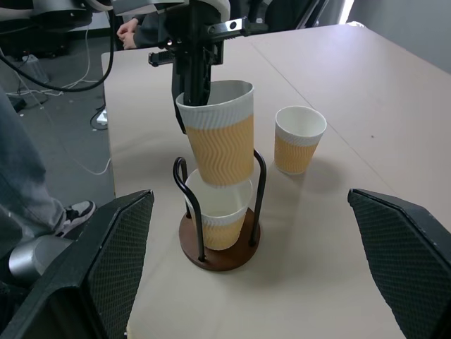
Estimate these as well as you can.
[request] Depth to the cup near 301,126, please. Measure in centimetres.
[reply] It's 42.9 cm away.
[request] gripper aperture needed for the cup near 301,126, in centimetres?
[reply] Somewhere near 6.1 cm.
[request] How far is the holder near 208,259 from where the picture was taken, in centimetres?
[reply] Close to 33.1 cm.
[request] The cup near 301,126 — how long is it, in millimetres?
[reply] I make the cup near 301,126 about 102 mm.
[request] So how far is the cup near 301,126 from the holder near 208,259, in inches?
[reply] Close to 9.5 in.
